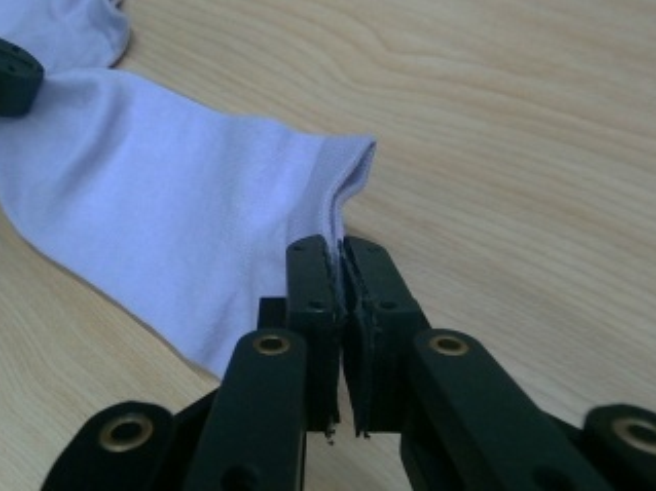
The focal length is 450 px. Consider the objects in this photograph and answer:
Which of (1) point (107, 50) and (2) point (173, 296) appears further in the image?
(1) point (107, 50)

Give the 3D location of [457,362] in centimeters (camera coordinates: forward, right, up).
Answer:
(6.7, 1.9, -1.7)

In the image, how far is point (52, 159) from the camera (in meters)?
0.183

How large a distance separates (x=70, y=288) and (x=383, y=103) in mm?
150

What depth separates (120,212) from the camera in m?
0.176

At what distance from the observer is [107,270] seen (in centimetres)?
16.7

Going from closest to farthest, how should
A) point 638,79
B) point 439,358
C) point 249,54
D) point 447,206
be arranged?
point 439,358, point 447,206, point 638,79, point 249,54

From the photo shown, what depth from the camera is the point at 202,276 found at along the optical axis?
16.0 centimetres

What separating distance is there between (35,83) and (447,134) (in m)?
0.170

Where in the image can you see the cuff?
(342,177)

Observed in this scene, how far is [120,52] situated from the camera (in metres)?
0.221

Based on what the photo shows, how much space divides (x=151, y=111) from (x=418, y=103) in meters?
0.118

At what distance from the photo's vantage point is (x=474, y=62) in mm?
203

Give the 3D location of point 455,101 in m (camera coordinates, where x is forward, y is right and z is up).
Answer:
(0.194, 0.054, 0.061)

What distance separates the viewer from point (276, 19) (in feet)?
0.747

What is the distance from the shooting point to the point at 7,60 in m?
0.166

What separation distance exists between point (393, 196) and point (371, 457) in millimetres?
93

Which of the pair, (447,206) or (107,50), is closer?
(447,206)
